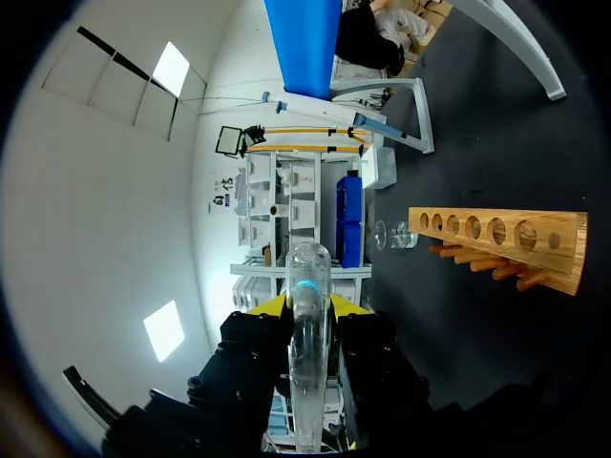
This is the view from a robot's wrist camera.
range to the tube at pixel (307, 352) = 4.2 inches
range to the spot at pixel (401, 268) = 18.2 inches
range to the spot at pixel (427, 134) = 11.9 inches
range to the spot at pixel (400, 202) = 18.9 inches
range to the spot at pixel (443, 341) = 9.5 inches
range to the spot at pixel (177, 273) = 80.9 inches
